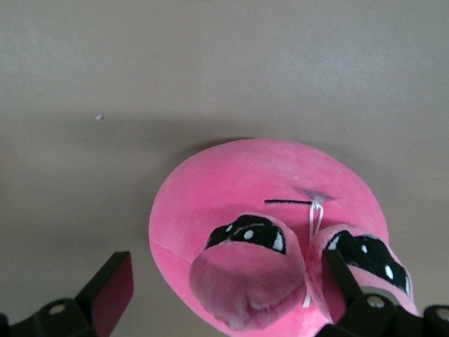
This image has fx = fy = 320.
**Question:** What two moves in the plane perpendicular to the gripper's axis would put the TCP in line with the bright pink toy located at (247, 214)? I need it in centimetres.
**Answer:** 1.1 cm to the right / 1.8 cm up

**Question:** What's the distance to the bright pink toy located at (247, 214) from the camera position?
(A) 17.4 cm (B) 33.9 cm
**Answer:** A

